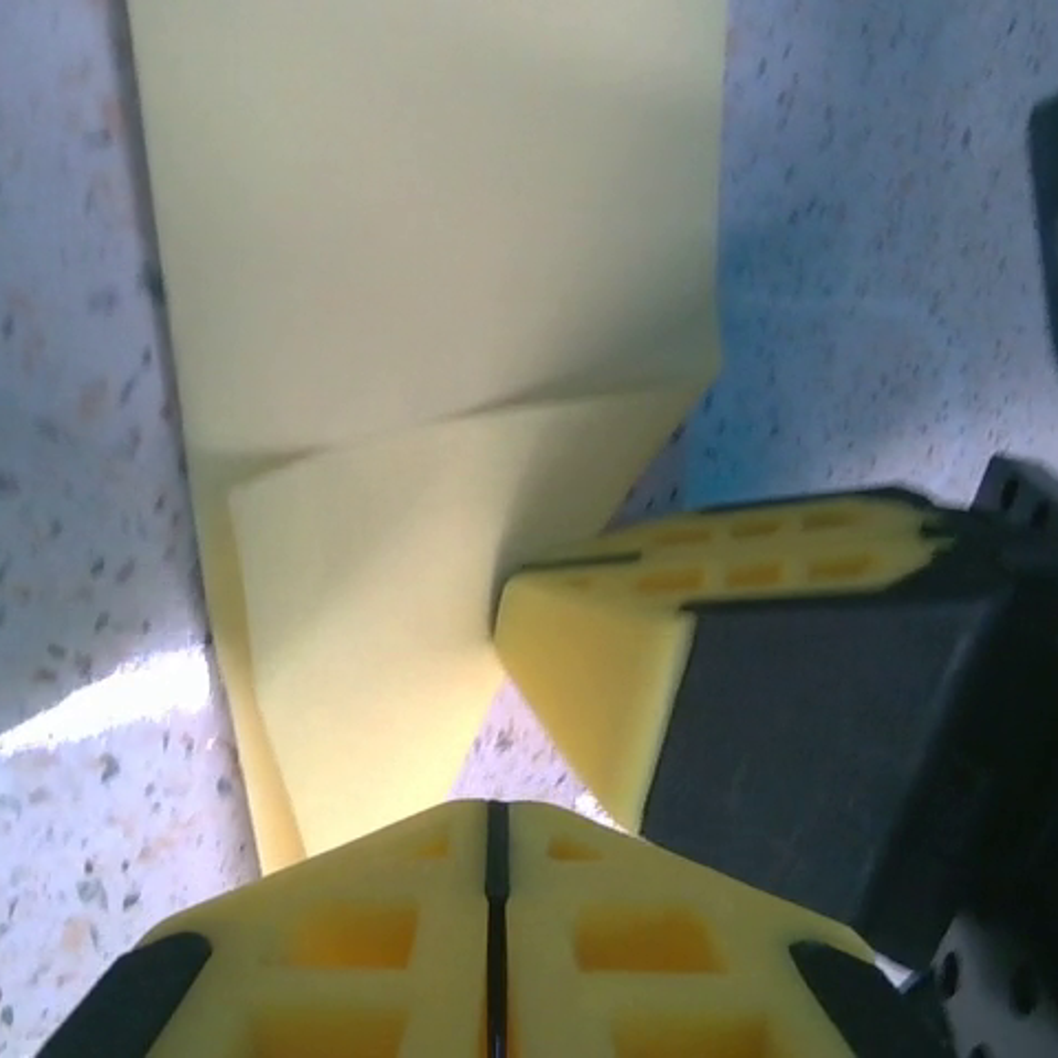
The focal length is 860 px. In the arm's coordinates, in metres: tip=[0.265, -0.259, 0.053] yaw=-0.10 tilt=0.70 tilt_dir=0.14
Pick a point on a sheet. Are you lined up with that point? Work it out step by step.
Sheet: pixel (444, 265)
Going straight down, the gripper lands at: (308, 688)
Offset right in the image ≈ 0.026 m
Offset up in the image ≈ 0.059 m
Image right, in the arm's axes = (cos(yaw), sin(yaw)) = (cos(-0.10), sin(-0.10)) = (0.995, -0.100)
Image up, in the arm's axes = (-sin(yaw), cos(yaw)) = (0.100, 0.995)
Move = offset right * image right + offset up * image up = 0.026 * (0.995, -0.100) + 0.059 * (0.100, 0.995) = (0.032, 0.056) m
New position = tip + move = (0.265, -0.259) + (0.032, 0.056) = (0.297, -0.203) m
Length of the move = sqrt(0.032^2 + 0.056^2) = 0.064 m
Lined up (within 0.02 m)? 0.064 >= 0.02, so no
